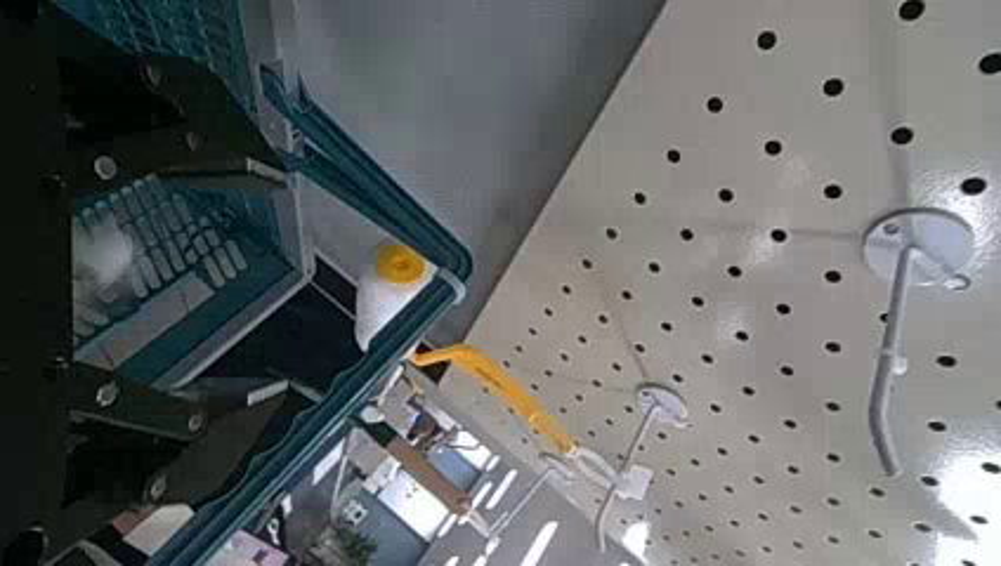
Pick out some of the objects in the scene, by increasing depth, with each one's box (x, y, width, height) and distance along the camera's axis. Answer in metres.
white metal hook: [864, 210, 109, 266], 0.190 m
teal plastic basket: [59, 0, 413, 566], 0.223 m
white pegboard: [467, 0, 534, 566], 0.246 m
yellow plastic tool: [413, 344, 165, 114], 0.305 m
white metal hook: [595, 382, 92, 172], 0.331 m
white metal hook: [489, 453, 87, 87], 0.466 m

